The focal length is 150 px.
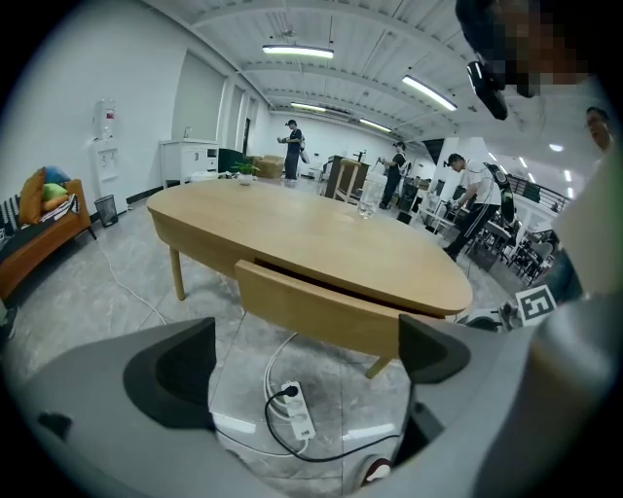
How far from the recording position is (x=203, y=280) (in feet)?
2.10

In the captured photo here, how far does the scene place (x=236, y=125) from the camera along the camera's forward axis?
10.781 feet

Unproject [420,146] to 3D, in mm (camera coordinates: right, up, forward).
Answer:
(4493, 4158, 4466)

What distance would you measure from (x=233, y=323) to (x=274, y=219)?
47.8 cm

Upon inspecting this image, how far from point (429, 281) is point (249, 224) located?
356 mm

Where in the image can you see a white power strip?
[292,409]

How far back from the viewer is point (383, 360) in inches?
14.69

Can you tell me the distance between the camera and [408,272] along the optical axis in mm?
233

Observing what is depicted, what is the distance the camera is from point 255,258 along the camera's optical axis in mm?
214

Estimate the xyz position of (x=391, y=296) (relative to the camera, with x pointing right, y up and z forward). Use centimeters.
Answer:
(11.0, -6.7, 17.9)

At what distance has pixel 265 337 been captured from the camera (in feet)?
1.63

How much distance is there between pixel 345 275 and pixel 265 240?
134 mm

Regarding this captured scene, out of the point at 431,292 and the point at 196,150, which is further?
the point at 196,150

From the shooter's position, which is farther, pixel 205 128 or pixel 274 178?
pixel 274 178

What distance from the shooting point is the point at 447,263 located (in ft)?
1.04

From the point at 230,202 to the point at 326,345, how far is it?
60.8 centimetres

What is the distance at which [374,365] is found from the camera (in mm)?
402

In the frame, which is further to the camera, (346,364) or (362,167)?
(362,167)
